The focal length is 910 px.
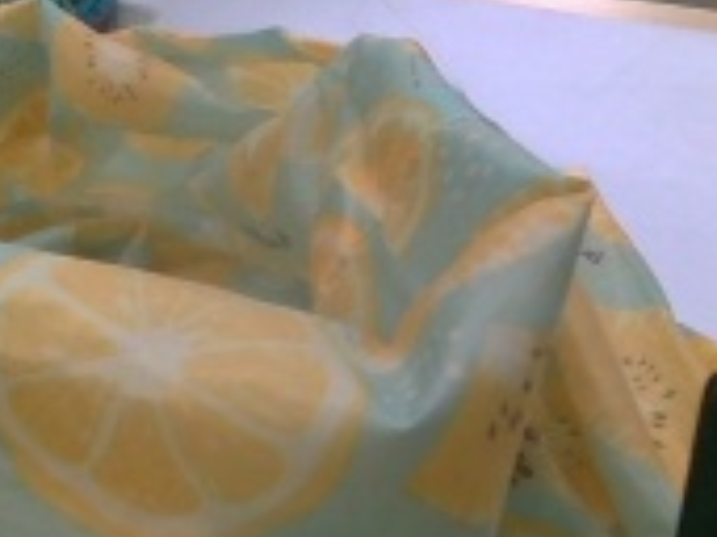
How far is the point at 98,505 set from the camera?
0.295 feet

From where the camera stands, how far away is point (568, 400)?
142 mm

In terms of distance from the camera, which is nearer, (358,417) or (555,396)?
(358,417)

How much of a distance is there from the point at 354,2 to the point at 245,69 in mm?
340

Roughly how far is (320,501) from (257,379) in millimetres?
15

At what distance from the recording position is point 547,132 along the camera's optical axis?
1.368 feet

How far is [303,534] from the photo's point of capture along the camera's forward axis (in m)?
0.101

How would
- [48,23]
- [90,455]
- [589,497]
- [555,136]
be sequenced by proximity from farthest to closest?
[555,136] > [48,23] > [589,497] > [90,455]

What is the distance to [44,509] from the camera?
90 millimetres

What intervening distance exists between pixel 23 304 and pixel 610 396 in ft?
0.292

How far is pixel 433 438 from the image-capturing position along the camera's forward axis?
0.098 metres

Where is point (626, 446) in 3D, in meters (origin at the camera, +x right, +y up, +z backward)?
(0.038, -0.026, -0.140)

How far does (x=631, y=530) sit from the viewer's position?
0.135m

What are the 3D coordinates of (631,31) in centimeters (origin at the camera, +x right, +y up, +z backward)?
(13.1, 11.7, -50.3)

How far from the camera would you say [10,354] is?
0.294 feet

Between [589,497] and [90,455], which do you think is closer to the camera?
[90,455]

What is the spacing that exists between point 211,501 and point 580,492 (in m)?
0.068

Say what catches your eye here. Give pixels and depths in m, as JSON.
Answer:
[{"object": "lemon-print cloth bag", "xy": [182, 388], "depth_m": 0.091}]
